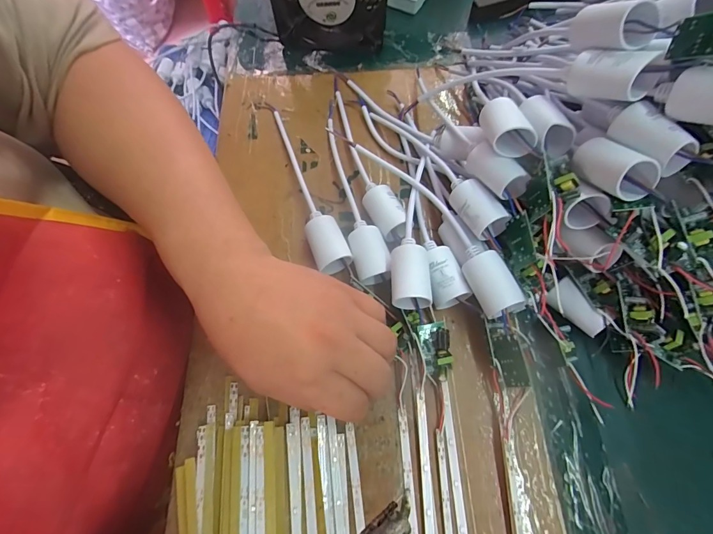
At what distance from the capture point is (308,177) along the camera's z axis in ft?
1.158

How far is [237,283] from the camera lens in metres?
0.215

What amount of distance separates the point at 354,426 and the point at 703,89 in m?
0.291

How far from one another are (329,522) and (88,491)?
14.8cm

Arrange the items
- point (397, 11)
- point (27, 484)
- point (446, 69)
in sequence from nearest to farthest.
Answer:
point (27, 484) → point (446, 69) → point (397, 11)

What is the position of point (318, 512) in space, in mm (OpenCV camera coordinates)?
(-25, 160, 236)

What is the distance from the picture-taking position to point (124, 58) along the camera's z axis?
263mm

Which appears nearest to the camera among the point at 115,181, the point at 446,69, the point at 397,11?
the point at 115,181

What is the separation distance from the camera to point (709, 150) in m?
0.215

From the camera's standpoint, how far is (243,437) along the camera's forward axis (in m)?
0.253

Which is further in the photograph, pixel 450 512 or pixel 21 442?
pixel 450 512

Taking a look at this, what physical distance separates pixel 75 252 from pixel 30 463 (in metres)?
0.120

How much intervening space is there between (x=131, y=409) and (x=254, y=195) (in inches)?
7.85

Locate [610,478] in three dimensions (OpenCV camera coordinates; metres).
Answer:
(0.171, 0.142, 0.244)

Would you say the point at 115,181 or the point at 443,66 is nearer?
the point at 115,181

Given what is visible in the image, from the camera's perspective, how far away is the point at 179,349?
27.4cm

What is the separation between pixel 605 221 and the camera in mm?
240

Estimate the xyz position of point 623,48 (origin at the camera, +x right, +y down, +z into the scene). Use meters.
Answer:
(0.160, -0.131, 0.217)

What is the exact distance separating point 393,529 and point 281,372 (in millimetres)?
101

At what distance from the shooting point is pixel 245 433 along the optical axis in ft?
0.834

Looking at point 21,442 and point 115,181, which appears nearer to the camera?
point 21,442

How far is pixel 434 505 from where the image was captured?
9.33 inches

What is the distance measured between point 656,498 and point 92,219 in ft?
1.347
